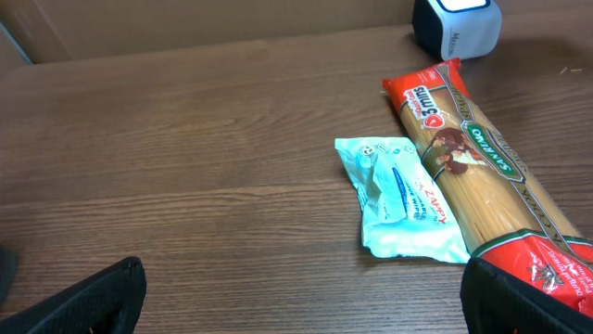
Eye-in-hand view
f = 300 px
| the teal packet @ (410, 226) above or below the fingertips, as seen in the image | above |
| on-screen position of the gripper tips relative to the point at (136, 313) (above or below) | above |
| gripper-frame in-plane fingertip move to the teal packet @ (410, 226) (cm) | right: 8.8 / down: 7.1 |
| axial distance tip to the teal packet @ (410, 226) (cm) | 11.9 |
